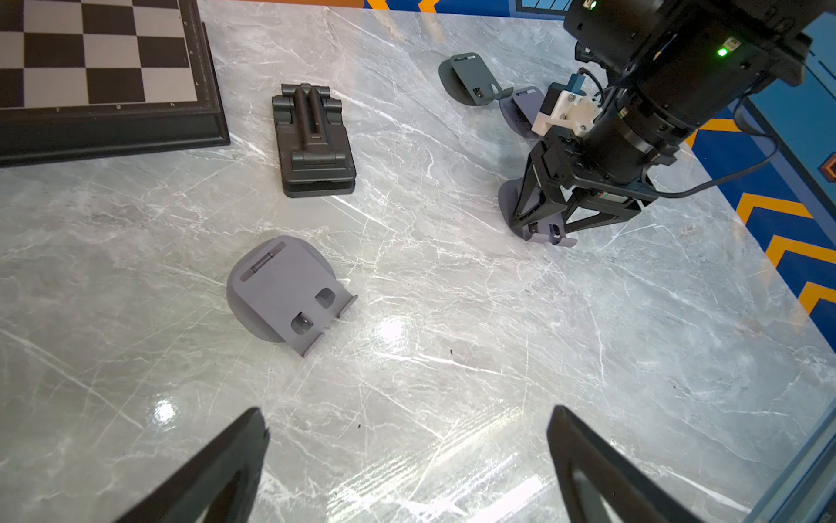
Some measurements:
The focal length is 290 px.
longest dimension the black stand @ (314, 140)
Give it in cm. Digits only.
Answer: 11.3
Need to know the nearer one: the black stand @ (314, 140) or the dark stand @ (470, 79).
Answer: black stand
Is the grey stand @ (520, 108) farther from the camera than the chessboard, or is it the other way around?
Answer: grey stand
